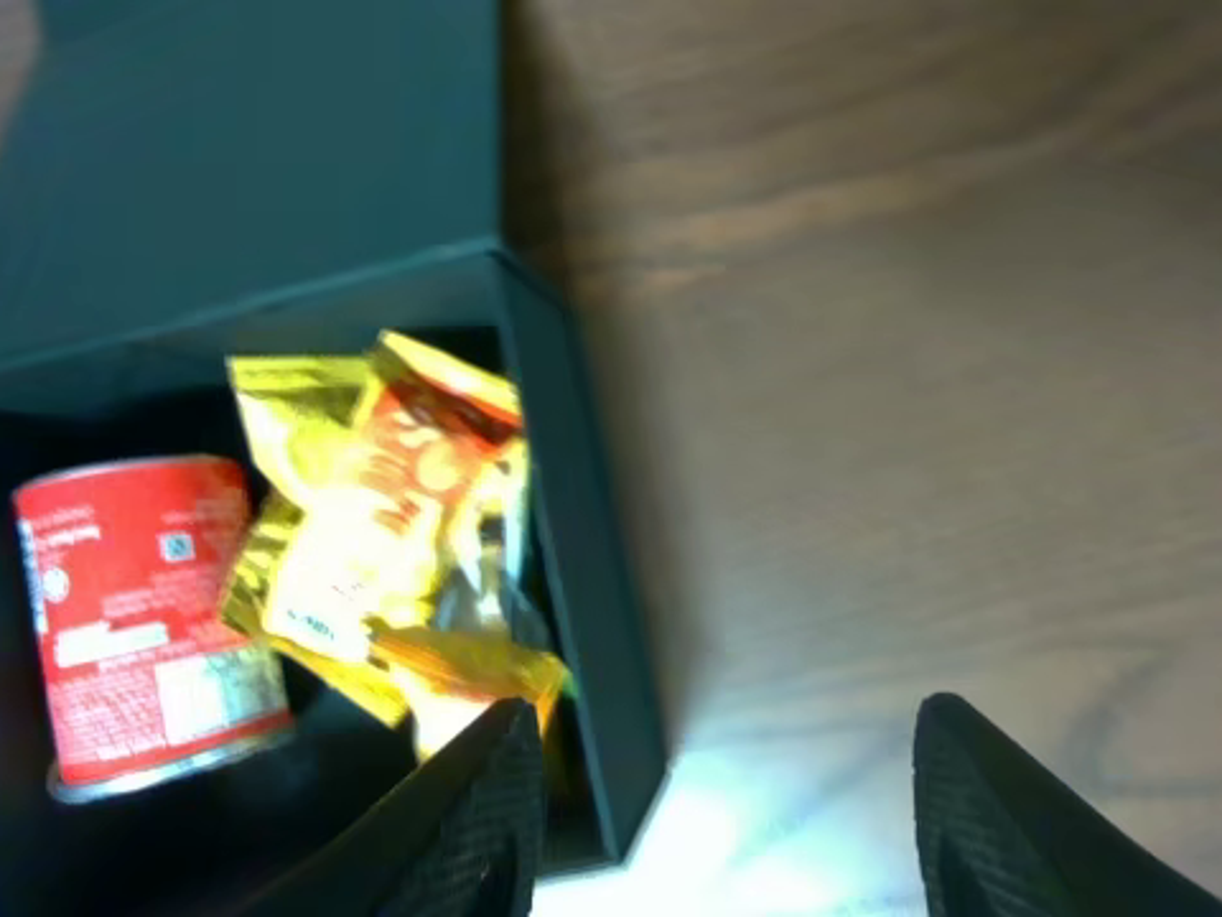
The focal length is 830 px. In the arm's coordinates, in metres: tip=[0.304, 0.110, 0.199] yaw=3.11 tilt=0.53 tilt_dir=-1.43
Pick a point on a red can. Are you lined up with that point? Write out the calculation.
Red can: pixel (169, 704)
Spot straight below the gripper: (778, 604)
Gap right in the image ≈ -0.185 m
Gap up in the image ≈ -0.029 m
Image right, in the arm's axes = (cos(yaw), sin(yaw)) = (cos(3.11), sin(3.11)) = (-1.000, 0.032)
Image up, in the arm's axes = (-sin(yaw), cos(yaw)) = (-0.032, -1.000)
Move = gap right × image right + gap up × image up = -0.185 × (-1.000, 0.032) + (-0.029) × (-0.032, -1.000) = (0.186, 0.023) m
Goal = tip + move = (0.304, 0.110) + (0.186, 0.023) = (0.490, 0.133) m
Distance to move = √(0.186² + 0.023²) = 0.187 m
Lined up (within 0.02 m)? 0.187 ≥ 0.02, so no
